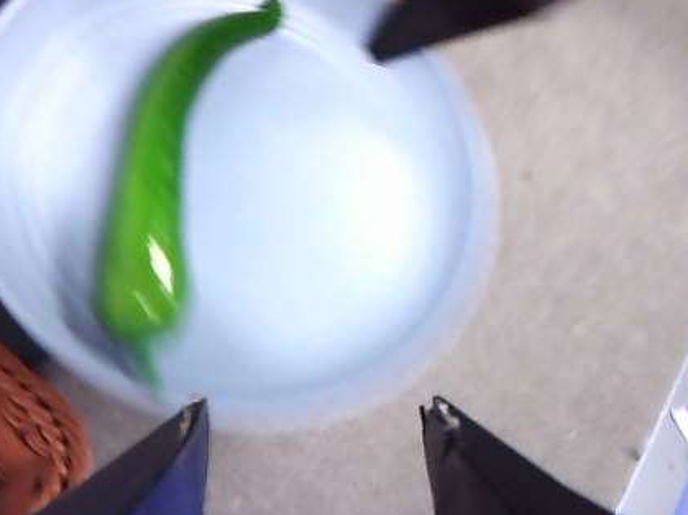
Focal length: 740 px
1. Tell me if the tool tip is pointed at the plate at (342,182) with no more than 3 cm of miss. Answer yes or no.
Yes
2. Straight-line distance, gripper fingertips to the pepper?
14.3 cm
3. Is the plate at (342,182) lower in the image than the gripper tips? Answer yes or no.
No
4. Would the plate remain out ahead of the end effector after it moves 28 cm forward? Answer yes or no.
No
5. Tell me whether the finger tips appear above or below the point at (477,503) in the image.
Above
